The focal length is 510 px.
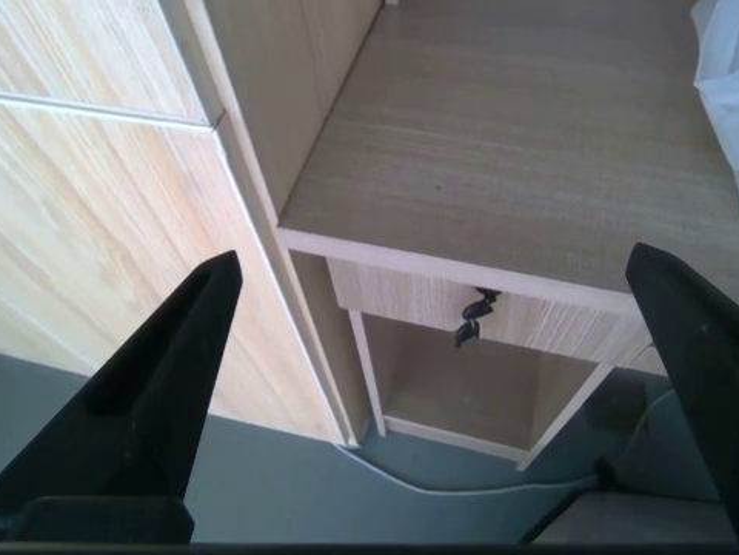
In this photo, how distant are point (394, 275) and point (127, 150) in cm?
22.9

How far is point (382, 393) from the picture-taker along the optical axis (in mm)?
853

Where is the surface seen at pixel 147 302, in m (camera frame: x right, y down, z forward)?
(-0.249, 0.029, 0.571)

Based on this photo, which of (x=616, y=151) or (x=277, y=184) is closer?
(x=277, y=184)

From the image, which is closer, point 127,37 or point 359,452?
point 127,37

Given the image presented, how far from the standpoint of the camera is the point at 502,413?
0.911 meters

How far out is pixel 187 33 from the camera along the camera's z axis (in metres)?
0.272

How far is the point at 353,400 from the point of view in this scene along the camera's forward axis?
843 millimetres

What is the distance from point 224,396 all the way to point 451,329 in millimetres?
490

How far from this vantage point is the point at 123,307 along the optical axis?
0.602m

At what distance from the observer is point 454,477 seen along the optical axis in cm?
96.3

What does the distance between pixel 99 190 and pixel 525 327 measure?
1.256 feet

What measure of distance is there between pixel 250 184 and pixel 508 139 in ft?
0.766

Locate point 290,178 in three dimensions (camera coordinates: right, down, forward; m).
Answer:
(-0.065, -0.082, 0.423)

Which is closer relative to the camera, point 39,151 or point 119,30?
point 119,30

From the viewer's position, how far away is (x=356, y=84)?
502 mm

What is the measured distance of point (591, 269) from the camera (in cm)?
37.3
